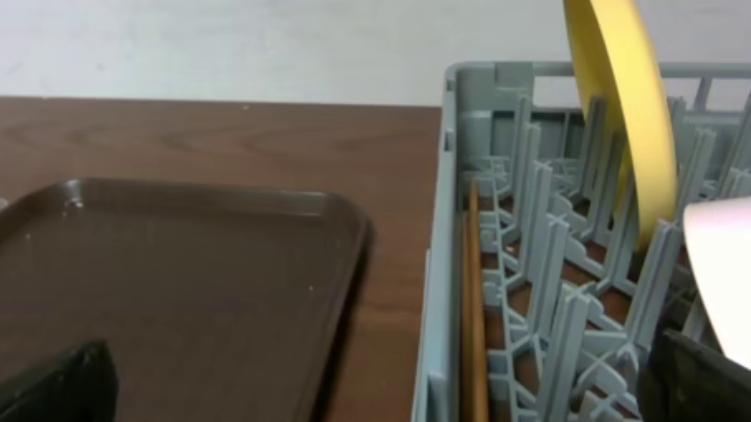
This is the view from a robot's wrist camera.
Q1. How big is the gap between the gripper tips and the chopstick at (478, 348)?
a: 0.706 meters b: 0.376 meters c: 0.201 meters
A1. c

